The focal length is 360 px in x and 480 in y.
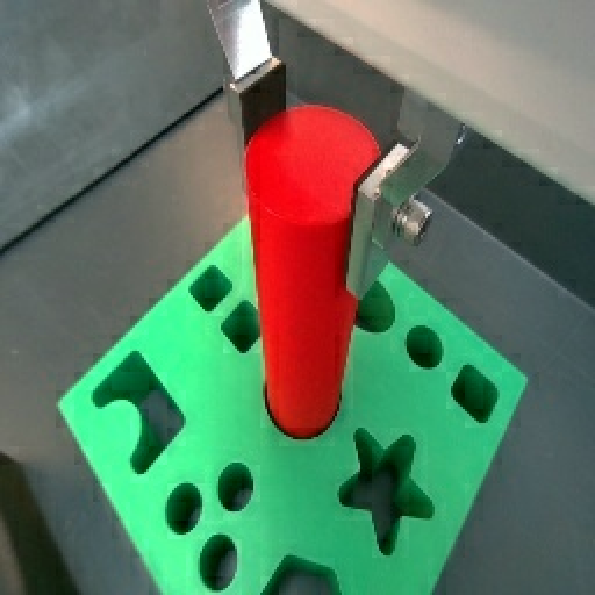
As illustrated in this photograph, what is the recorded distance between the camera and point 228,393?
0.242 metres

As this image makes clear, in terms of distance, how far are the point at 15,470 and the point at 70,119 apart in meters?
0.273

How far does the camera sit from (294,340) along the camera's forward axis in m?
0.156

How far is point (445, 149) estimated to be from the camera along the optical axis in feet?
0.313

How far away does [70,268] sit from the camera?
1.145 feet

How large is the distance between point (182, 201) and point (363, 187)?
316 millimetres

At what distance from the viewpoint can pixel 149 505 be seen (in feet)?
0.695

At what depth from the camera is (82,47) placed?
393 mm

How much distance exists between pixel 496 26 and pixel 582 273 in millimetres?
342

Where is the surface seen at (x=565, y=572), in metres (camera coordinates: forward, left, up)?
(0.238, -0.181, -0.136)

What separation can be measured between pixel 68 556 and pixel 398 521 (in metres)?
0.219

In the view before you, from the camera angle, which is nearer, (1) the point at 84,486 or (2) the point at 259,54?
(2) the point at 259,54

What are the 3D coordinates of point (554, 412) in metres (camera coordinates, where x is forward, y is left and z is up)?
(0.285, -0.209, -0.069)

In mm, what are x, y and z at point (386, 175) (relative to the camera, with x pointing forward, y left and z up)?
(107, -28, 27)

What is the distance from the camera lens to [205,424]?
23.3cm

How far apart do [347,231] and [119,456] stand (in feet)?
0.613

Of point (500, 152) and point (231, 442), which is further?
point (500, 152)

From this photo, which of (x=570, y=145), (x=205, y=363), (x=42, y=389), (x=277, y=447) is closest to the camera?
(x=570, y=145)

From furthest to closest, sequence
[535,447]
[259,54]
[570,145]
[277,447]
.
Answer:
[535,447], [277,447], [259,54], [570,145]

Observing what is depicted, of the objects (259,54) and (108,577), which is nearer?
(259,54)

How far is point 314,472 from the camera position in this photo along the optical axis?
22.0 centimetres

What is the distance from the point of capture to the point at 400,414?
0.235 m

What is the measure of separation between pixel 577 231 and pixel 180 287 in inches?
13.30
